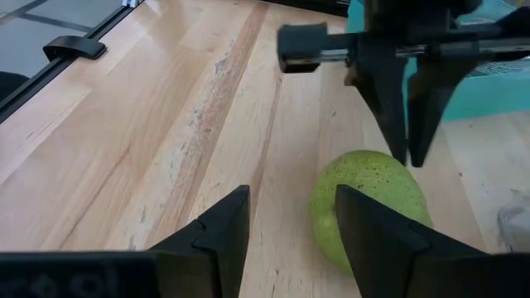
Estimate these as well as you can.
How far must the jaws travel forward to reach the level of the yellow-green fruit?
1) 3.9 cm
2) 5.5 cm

2

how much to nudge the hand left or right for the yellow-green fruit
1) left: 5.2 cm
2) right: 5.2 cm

2

